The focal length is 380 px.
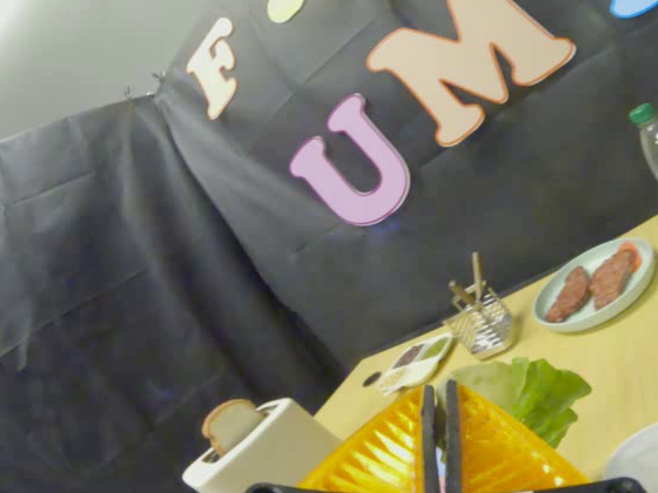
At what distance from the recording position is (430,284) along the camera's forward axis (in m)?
0.97

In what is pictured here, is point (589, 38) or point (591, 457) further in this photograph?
point (589, 38)

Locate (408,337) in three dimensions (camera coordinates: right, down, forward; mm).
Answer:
(209, 289, 1022)

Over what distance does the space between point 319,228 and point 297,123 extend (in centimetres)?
34.1

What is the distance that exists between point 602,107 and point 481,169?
31.3cm

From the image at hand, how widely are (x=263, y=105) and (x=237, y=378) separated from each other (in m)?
0.90

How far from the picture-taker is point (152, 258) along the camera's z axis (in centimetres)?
108.9

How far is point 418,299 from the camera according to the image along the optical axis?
100.0 cm

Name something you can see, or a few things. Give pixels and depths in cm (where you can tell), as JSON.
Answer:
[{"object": "small glass holder", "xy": [485, 326]}, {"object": "little sauce dish", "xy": [414, 362], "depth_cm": 74.0}, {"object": "leafy greens", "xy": [537, 390]}, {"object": "pale round plate", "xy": [581, 318]}, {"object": "white toaster", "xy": [268, 467], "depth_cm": 40.0}]

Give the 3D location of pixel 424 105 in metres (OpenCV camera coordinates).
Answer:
(0.200, -0.370, 0.802)

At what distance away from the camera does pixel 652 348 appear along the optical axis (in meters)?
0.28

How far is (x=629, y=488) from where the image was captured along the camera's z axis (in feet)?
0.15

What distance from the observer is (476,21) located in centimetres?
65.8

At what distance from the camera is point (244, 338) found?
1.11m

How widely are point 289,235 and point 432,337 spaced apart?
563 millimetres

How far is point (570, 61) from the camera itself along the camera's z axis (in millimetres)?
580

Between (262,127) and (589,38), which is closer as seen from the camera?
(589,38)

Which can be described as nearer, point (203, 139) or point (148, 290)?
point (148, 290)
